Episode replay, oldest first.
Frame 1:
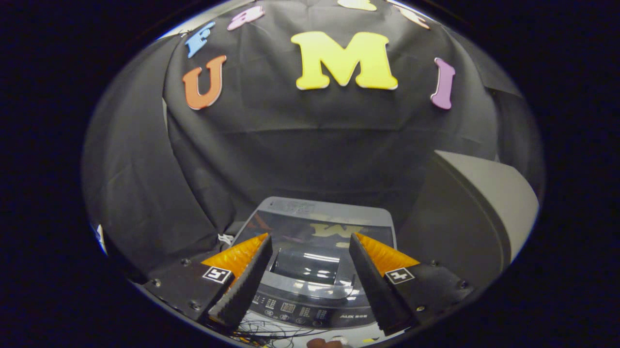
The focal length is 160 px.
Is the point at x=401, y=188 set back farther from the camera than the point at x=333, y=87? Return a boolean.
True
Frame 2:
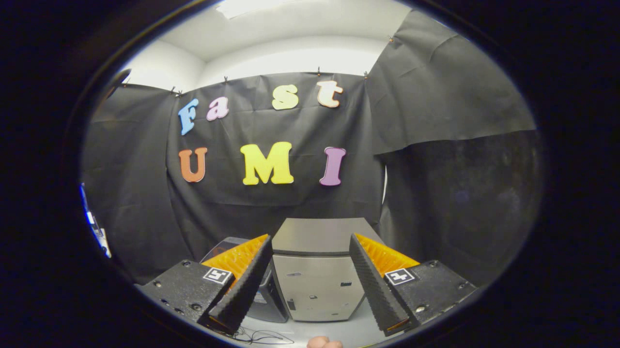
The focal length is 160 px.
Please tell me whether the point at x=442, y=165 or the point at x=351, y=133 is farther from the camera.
point at x=351, y=133
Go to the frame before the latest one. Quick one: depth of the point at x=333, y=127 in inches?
13.9
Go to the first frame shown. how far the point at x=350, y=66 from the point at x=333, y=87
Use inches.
2.9
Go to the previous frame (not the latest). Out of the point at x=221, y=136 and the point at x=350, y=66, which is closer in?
point at x=350, y=66
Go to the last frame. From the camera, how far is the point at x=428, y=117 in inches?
15.8
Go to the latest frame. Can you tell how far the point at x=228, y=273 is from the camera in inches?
2.5
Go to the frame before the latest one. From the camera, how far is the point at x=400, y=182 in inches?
15.8
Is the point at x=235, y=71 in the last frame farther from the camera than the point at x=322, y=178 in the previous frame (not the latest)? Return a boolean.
True
